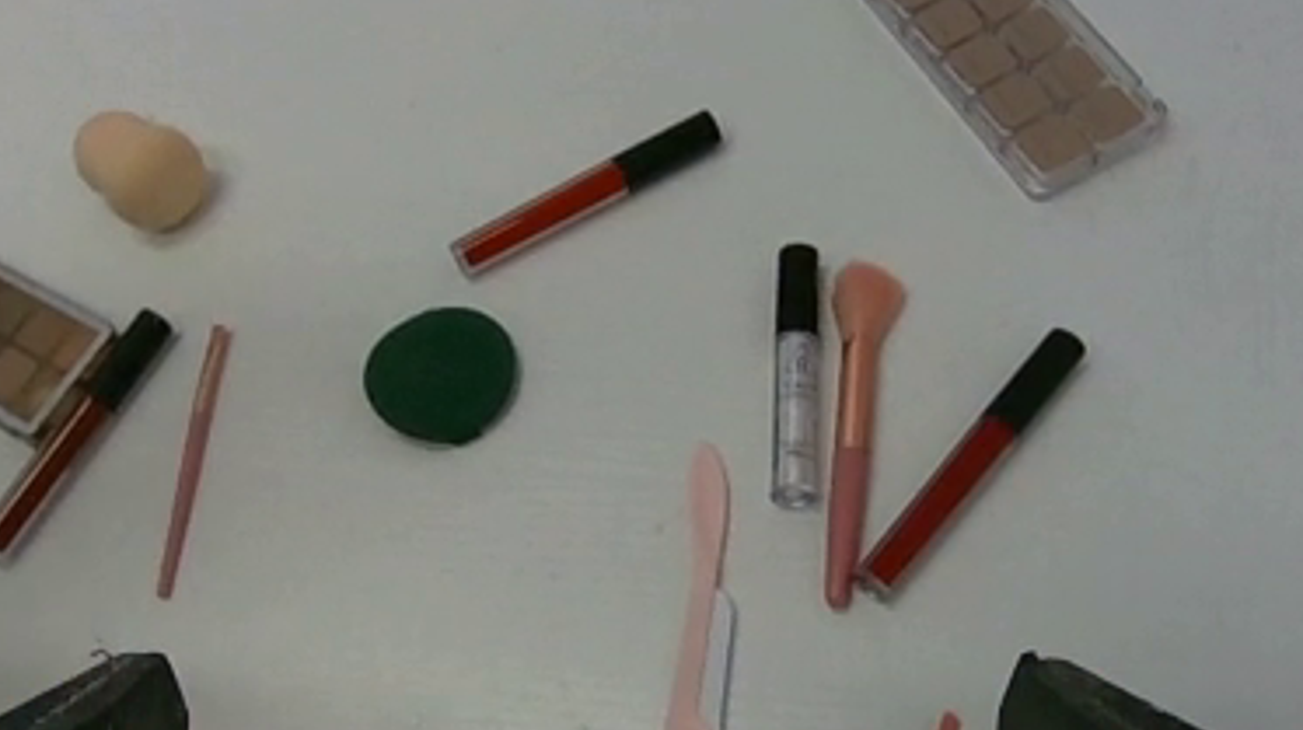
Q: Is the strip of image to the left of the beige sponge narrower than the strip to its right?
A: Yes
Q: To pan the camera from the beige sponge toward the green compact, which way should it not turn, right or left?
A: Left
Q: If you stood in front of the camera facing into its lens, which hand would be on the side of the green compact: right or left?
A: Right
